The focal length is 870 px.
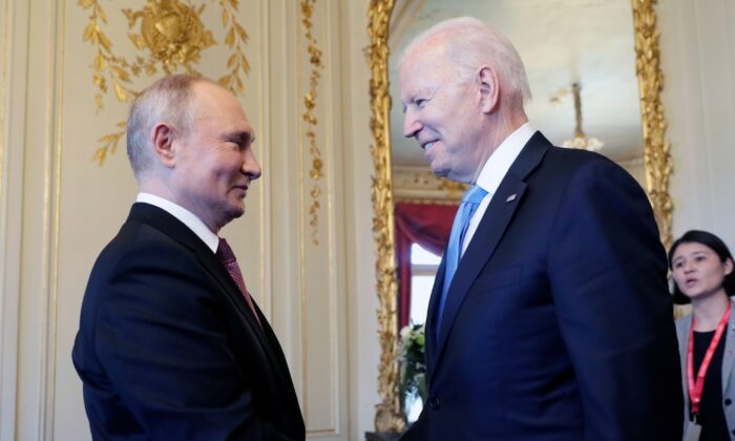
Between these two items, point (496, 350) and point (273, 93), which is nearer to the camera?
point (496, 350)

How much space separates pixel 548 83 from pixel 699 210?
0.86m

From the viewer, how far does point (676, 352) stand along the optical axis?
4.79 feet

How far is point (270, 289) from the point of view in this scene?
3.89 meters

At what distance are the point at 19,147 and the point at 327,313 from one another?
5.02ft

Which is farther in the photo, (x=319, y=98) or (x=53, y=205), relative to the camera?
(x=319, y=98)

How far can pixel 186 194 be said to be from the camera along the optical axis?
1.75m

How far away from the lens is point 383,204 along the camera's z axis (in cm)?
412

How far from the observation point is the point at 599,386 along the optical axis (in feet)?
4.60

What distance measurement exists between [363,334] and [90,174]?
1451 mm

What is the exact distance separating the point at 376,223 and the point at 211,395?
8.85 feet

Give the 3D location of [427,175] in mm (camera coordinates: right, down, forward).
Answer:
(283, -209, 4062)

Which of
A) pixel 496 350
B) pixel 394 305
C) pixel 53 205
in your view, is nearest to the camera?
pixel 496 350

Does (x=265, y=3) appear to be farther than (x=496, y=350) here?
Yes

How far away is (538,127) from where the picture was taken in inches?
153

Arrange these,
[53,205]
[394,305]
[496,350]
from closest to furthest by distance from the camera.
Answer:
[496,350] → [53,205] → [394,305]

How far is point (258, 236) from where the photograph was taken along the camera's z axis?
12.8 ft

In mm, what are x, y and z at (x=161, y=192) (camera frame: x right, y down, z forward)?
(-416, -56, 1746)

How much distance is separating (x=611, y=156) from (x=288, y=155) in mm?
1459

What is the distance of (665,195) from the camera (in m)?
3.69

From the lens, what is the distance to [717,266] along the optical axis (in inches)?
134

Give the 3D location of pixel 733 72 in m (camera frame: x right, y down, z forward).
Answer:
(1.52, -0.61, 3.60)

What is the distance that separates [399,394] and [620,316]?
2678 millimetres
